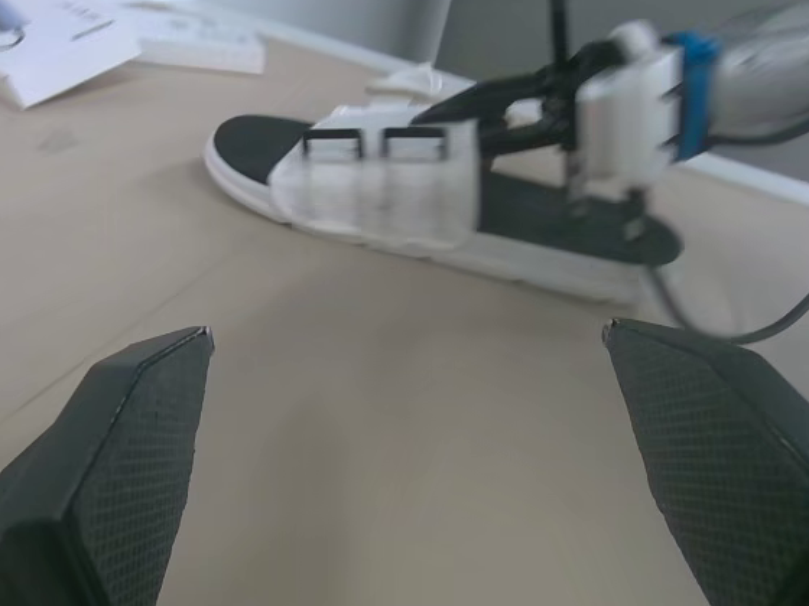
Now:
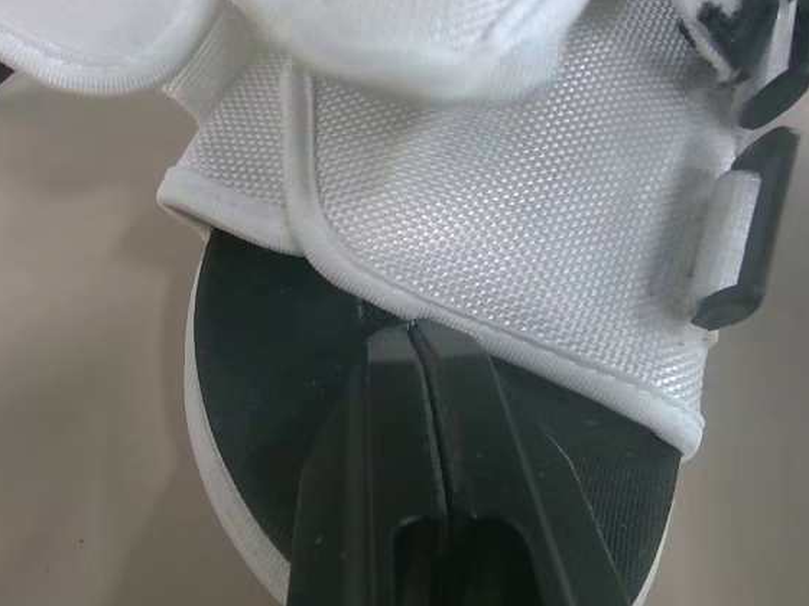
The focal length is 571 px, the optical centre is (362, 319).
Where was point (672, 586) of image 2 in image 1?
out of view
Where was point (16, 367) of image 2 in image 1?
out of view
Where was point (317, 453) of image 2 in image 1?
on the gripper
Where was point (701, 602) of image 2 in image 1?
out of view
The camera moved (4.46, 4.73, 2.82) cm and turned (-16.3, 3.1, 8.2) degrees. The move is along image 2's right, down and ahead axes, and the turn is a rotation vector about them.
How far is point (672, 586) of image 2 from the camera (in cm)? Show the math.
Same point in image 1: out of view, so can't triangulate
Estimated depth ≈ 9.7 cm
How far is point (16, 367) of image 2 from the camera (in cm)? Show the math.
Same point in image 1: out of view, so can't triangulate
Estimated depth ≈ 11.6 cm
